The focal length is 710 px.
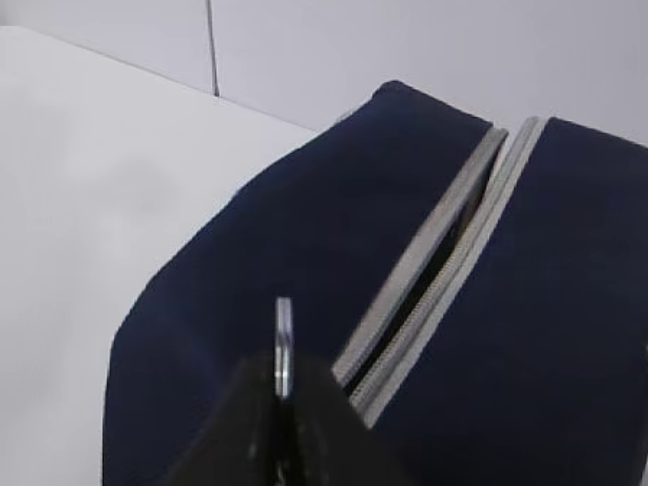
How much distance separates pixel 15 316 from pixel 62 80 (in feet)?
1.160

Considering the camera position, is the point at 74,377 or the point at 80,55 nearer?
the point at 74,377

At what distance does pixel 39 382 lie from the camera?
1.443 ft

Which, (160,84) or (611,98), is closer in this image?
(611,98)

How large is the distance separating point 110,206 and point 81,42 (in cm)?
30.8

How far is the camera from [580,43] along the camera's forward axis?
1.626 feet

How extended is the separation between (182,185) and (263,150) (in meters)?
0.087

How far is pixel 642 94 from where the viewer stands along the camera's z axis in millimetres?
492

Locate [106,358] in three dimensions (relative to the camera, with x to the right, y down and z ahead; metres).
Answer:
(-0.144, 0.076, 0.460)

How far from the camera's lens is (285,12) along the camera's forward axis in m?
0.616

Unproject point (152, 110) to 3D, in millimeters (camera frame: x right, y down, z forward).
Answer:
(-171, -132, 698)

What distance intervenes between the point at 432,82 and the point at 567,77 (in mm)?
106

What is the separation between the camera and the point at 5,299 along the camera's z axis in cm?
49.4

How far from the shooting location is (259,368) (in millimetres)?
108

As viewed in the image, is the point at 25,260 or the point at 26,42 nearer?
the point at 25,260

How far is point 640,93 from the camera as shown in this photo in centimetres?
49.4

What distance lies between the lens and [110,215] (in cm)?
57.2
